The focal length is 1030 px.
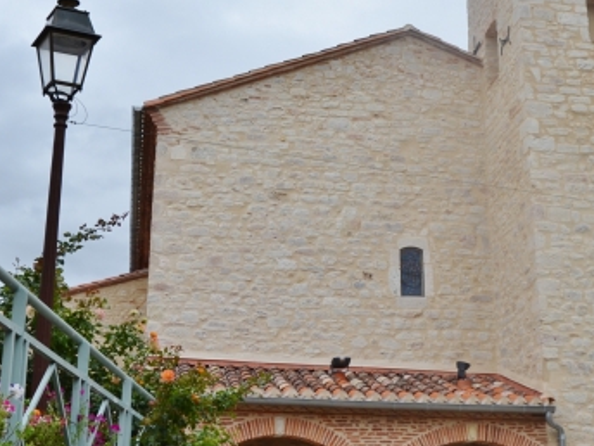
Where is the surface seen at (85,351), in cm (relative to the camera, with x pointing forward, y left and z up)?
(633, 128, -77)

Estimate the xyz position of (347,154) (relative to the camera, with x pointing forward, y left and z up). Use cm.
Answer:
(1651, -82, 110)

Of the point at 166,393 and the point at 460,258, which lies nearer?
the point at 166,393

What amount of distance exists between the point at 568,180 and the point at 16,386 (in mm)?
11711

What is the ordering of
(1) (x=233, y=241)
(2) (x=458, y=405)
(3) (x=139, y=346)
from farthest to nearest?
(1) (x=233, y=241) → (2) (x=458, y=405) → (3) (x=139, y=346)

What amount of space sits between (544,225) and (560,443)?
3.06m

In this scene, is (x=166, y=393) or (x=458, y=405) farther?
(x=458, y=405)

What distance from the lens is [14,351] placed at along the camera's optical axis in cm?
471

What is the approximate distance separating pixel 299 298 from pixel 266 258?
0.78 metres

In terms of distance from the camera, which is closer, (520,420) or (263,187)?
(520,420)

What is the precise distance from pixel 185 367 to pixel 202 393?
17.6ft

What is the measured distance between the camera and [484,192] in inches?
660

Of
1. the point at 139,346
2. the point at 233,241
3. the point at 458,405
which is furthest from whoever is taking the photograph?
the point at 233,241

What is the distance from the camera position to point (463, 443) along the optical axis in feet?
46.5

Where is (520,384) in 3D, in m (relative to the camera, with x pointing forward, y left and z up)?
(14.65, -3.17, -2.28)

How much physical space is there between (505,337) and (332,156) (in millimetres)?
3907

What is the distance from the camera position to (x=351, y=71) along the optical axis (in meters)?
17.0

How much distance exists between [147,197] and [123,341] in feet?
26.8

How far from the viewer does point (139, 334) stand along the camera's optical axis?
1058 cm

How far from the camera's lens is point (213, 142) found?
16.2 meters

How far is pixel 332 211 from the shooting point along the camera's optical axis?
16.2 metres

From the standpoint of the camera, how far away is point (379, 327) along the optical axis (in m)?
15.8

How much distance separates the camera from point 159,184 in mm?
15748
